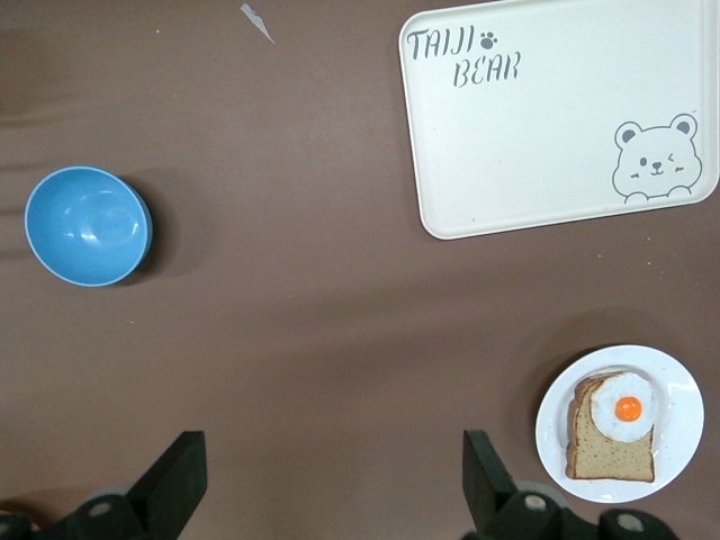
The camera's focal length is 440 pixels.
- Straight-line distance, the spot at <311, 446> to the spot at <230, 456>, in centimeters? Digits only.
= 11.2
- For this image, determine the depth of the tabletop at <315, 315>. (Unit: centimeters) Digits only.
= 56.6
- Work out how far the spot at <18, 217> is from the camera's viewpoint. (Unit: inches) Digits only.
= 21.1
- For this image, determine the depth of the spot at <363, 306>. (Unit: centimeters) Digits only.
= 56.6
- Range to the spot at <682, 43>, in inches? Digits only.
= 20.6
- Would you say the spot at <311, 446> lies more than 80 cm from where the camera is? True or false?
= false
